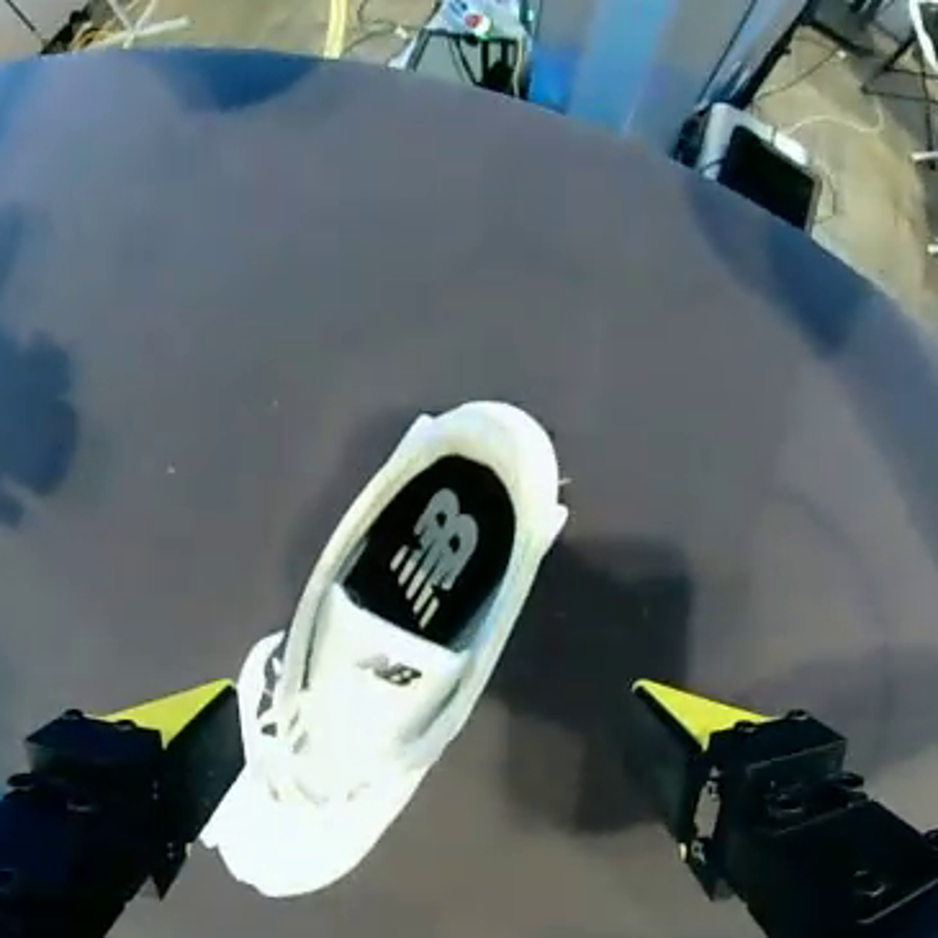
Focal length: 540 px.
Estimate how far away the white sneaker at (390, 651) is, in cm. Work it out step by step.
True size ≈ 7.5 cm
Endpoints: (304, 592), (471, 707)
Size in pixels = √((471 - 304)² + (707 - 592)²) = 203 px
Distance = focal length · true size / size in pixels = 540 · 7.5 / 203 = 20.0 cm
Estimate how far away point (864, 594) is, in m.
0.275
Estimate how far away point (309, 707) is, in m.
0.201
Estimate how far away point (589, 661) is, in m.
0.280
